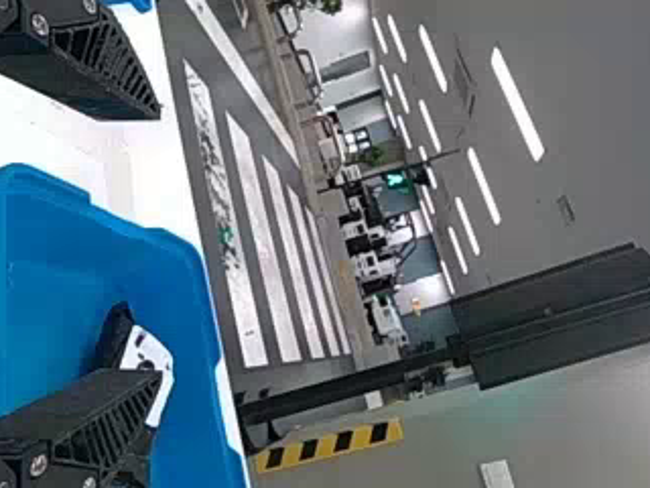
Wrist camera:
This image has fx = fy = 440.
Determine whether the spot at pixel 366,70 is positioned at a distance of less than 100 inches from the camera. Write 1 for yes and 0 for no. 0
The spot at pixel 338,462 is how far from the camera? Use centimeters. I'd estimate 225.5 centimeters.
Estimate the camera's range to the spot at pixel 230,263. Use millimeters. About 2848 millimeters from the camera.
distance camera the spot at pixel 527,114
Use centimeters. The spot at pixel 527,114 sits about 442.3 centimeters away.
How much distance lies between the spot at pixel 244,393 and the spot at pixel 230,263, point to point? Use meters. 0.820 meters or so.
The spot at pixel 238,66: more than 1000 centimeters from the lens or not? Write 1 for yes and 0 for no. 0
